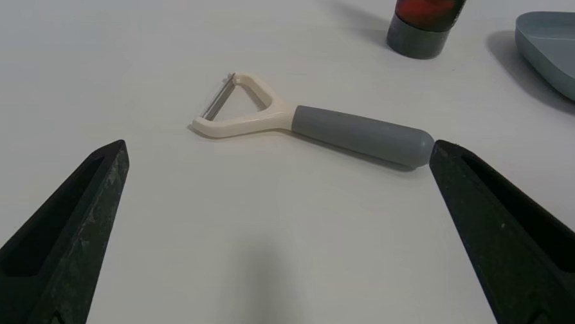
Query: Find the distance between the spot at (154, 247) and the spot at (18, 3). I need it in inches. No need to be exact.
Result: 12 inches
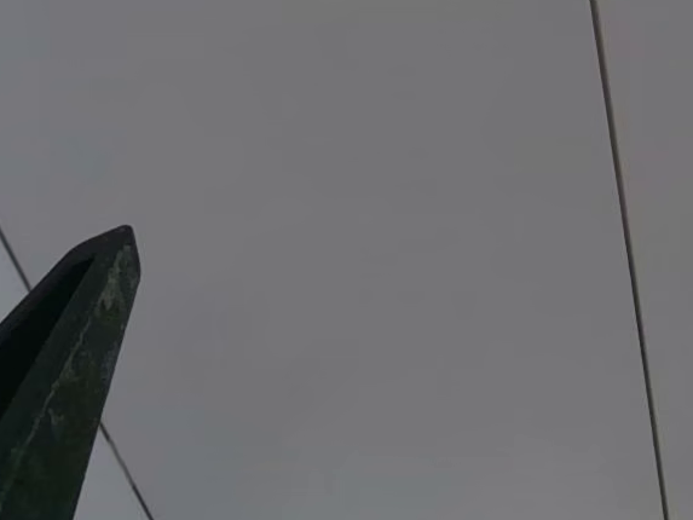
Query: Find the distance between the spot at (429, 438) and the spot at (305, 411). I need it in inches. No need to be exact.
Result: 4 inches
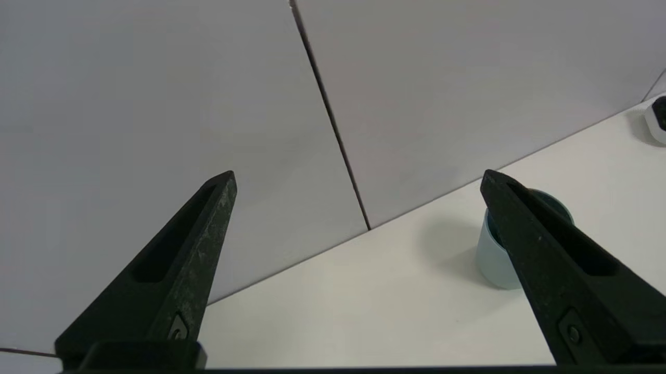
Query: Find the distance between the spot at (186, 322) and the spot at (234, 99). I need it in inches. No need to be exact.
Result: 7 inches
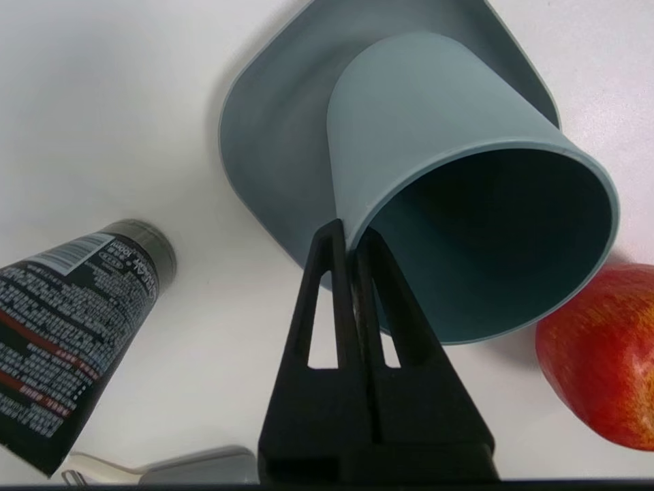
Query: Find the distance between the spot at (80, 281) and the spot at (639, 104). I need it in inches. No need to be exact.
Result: 10 inches
